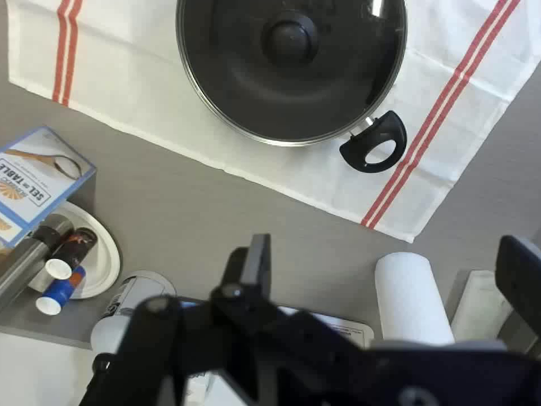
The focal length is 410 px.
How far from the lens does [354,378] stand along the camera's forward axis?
0.257ft

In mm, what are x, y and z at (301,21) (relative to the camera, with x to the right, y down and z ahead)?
(30, -172, 390)

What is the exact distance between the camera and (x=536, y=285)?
0.420 feet

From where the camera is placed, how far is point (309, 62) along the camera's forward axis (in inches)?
15.98

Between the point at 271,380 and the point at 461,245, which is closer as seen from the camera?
the point at 271,380

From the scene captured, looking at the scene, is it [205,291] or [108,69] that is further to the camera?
[205,291]

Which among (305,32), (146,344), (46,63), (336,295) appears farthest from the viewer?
(336,295)

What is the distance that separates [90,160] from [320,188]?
1.184 feet

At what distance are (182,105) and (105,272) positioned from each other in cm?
35.5

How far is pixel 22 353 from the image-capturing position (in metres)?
0.809

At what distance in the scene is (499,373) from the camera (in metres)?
0.086

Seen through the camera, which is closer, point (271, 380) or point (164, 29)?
point (271, 380)

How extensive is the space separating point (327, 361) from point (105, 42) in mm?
600

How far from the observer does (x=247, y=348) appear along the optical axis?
0.112 m

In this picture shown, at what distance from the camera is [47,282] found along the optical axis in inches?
30.78

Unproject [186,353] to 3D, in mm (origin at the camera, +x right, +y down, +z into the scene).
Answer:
(-23, 41, 114)

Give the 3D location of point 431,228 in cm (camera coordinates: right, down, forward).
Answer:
(25.8, 4.1, 64.1)

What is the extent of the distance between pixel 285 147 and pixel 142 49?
234mm

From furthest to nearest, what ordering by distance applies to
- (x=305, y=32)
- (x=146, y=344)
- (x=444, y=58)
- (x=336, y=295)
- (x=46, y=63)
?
(x=336, y=295) > (x=46, y=63) > (x=444, y=58) > (x=305, y=32) > (x=146, y=344)

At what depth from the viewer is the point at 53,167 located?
24.13 inches

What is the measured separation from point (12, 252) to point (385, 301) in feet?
1.855

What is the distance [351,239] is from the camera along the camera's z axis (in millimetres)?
673

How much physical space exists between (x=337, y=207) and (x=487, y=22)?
32.2 centimetres
